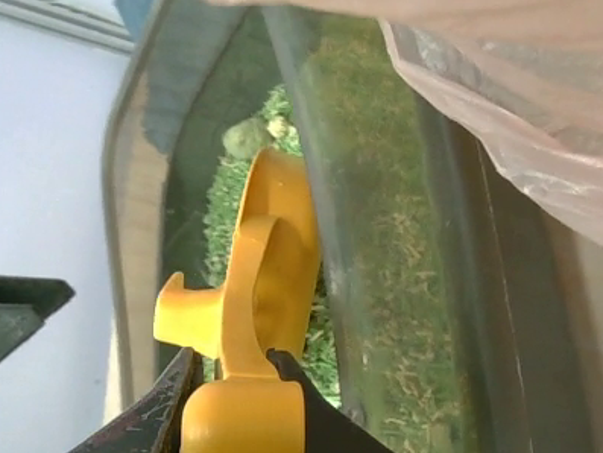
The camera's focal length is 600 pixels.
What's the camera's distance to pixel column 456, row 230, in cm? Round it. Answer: Looks like 16 cm.
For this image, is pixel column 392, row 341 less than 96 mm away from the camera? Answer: No
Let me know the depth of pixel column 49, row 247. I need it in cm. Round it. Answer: Approximately 80 cm.
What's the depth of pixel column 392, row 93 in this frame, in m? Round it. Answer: The camera is 0.18 m from pixel column 392, row 93.
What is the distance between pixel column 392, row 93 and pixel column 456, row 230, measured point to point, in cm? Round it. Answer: Roughly 5 cm in a straight line.
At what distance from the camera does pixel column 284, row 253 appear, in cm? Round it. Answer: It's 20 cm away.
